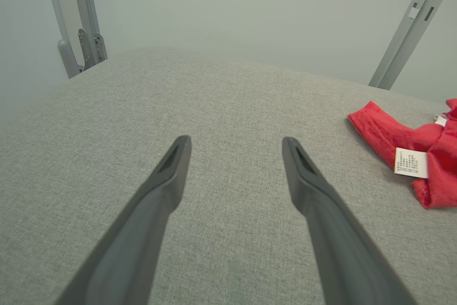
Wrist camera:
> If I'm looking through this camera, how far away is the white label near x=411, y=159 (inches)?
8.6 in.
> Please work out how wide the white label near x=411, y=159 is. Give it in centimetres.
3.1 cm.
